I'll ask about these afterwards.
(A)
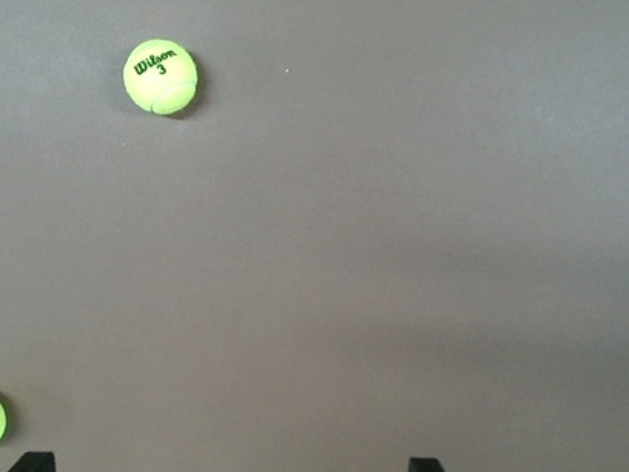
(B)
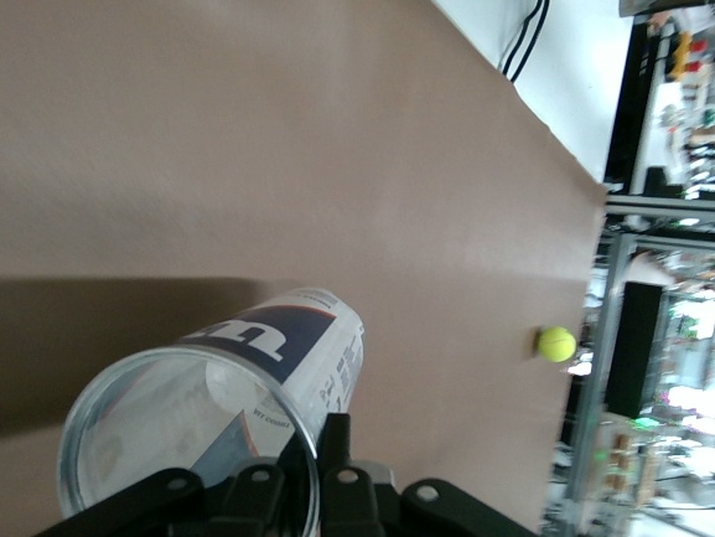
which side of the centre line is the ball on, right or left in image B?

Right

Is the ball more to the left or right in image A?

Left

